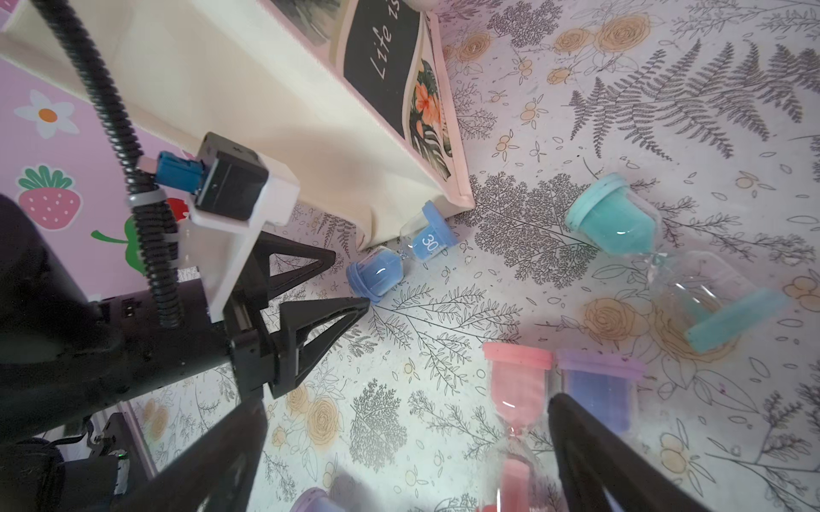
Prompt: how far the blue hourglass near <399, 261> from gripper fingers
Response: 0.175 meters

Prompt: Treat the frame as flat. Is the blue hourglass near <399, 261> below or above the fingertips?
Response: above

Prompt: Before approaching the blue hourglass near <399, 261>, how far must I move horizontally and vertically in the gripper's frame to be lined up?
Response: left by 0.007 meters, then down by 0.039 meters

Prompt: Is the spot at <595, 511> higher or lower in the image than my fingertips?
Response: lower

